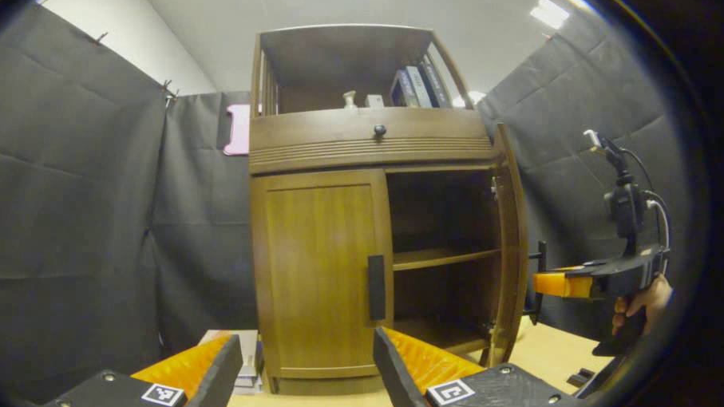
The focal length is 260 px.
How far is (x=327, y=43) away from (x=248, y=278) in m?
1.16

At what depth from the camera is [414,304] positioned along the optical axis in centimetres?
87.1

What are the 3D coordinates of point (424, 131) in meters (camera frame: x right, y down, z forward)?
(0.156, -0.194, 0.583)

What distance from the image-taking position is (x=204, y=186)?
1028 millimetres

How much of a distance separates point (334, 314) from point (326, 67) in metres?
1.00

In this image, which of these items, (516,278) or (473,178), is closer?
(516,278)

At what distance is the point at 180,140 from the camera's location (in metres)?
1.04

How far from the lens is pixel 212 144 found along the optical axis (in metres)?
1.10

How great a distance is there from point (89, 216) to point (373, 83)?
4.316 ft

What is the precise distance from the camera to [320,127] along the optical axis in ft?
1.84

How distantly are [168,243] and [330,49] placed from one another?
117.6 cm

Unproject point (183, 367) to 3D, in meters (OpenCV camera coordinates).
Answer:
(-0.082, 0.095, 0.078)

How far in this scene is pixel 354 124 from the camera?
1.873ft

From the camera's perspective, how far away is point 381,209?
53.1 centimetres

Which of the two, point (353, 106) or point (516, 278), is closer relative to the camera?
point (516, 278)

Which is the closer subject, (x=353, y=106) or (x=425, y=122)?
(x=425, y=122)

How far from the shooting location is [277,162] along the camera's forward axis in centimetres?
53.1

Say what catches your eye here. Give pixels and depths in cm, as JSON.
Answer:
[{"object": "top shelf", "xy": [417, 88], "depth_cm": 77.7}, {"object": "shoe cabinet", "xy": [370, 152], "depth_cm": 55.7}]
